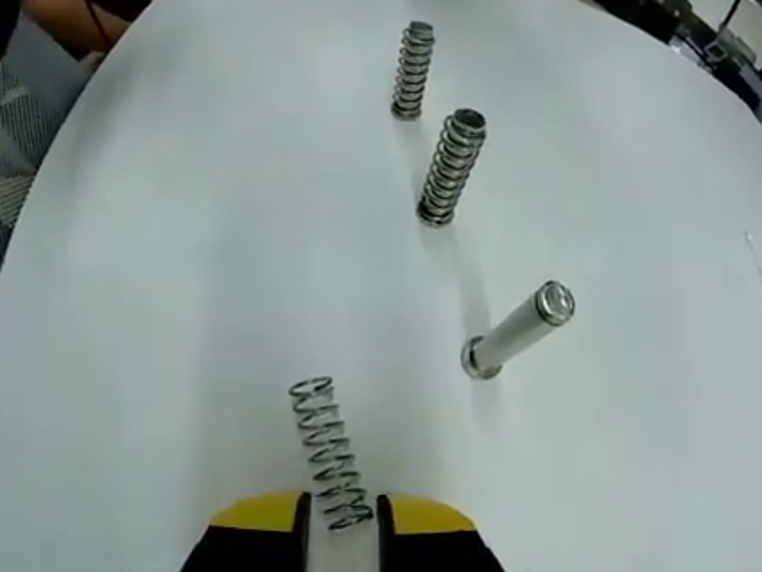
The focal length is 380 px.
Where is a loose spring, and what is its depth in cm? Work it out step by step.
Pixel: (329, 450)
Endpoints: (308, 460), (351, 447)
Apparent span = sqrt((351 - 308)**2 + (460 - 447)**2) = 45 px
Physical span ~ 1.6 cm
Distance from the camera = focal length * physical span / apparent span = 380 * 1.6 / 45 = 13.5 cm
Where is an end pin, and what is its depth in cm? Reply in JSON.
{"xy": [415, 67], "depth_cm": 15.1}
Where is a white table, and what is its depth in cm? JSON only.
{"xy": [162, 341], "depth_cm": 14.2}
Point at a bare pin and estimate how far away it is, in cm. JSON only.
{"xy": [520, 327], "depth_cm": 9.8}
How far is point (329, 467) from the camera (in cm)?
12.7
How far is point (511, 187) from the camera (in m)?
0.17
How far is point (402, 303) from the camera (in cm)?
14.8
